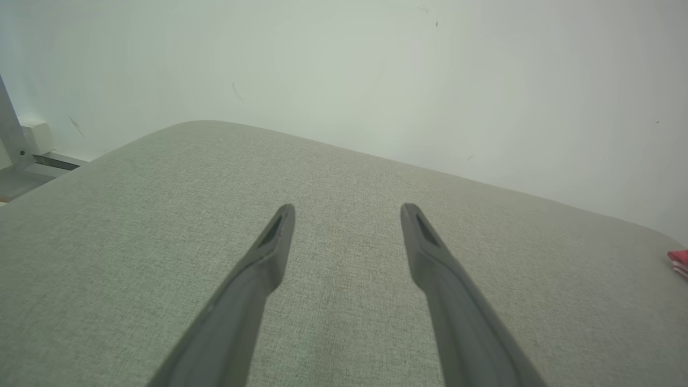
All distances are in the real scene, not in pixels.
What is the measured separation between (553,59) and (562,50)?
0.021m

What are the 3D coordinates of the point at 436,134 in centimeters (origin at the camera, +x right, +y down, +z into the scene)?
(22.5, -17.2, 63.2)

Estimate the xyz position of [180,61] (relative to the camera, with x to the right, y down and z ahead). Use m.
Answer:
(-0.376, -0.333, 0.583)

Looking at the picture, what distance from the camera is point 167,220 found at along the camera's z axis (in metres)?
0.246

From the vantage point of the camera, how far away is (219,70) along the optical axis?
1.944 ft

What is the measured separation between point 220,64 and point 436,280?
688 millimetres

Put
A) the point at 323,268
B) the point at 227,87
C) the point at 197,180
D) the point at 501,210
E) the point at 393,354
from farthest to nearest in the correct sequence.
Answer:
1. the point at 227,87
2. the point at 501,210
3. the point at 197,180
4. the point at 323,268
5. the point at 393,354

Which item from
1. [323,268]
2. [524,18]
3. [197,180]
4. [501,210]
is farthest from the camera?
[524,18]

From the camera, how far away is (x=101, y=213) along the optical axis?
24.1 cm

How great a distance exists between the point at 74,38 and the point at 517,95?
103.2 cm

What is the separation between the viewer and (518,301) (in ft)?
0.798

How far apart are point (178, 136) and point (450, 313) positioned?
0.460 m

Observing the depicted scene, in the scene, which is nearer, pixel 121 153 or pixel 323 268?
pixel 323 268

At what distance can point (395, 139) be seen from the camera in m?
0.646

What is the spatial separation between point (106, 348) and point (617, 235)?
26.63 inches

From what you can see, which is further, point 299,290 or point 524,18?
point 524,18

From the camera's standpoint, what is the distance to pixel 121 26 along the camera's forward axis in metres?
0.549

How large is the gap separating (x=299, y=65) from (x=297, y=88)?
50 millimetres

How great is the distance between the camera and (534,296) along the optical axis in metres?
0.252

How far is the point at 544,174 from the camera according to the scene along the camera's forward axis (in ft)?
2.140

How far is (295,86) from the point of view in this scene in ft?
1.971

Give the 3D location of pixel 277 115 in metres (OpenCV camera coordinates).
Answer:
(-0.164, -0.221, 0.638)
